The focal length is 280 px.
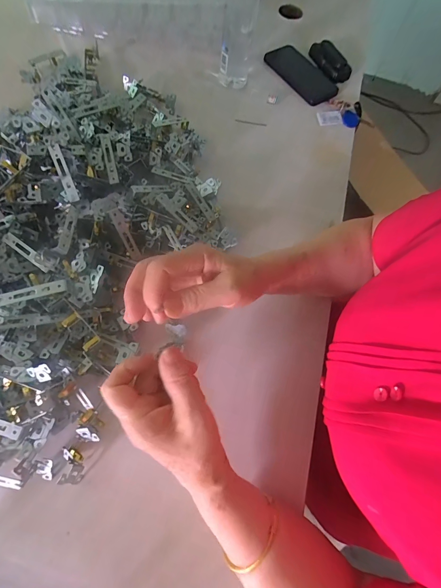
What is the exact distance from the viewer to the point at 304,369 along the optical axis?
387 millimetres

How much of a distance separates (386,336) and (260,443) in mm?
202

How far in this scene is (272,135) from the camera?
54.4 centimetres

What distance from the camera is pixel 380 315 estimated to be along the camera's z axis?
259 millimetres

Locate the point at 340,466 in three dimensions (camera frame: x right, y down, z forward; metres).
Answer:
(0.110, 0.158, 0.259)

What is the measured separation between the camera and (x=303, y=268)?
34.1 cm

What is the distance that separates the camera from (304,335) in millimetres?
389

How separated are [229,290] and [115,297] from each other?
0.667 ft

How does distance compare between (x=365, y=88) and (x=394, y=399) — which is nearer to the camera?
(x=394, y=399)

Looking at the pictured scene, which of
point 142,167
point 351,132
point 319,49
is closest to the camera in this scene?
point 142,167

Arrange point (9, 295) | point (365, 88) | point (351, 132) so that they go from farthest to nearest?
point (365, 88), point (351, 132), point (9, 295)

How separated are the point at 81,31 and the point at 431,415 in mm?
882

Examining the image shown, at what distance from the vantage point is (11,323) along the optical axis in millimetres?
317

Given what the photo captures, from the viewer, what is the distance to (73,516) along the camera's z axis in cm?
30.6

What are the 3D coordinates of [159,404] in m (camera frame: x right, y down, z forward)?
(-0.056, 0.100, 0.256)

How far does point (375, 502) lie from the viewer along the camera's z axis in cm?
22.3

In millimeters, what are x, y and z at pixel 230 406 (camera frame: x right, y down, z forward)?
(13, 147, 367)

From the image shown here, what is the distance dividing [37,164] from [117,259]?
0.16 metres

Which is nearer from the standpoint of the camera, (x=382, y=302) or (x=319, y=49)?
(x=382, y=302)

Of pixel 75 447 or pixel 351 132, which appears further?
pixel 351 132

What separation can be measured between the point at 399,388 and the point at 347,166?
0.43 m

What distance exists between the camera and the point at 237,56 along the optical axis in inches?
22.21

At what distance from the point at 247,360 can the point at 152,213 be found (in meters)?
0.24
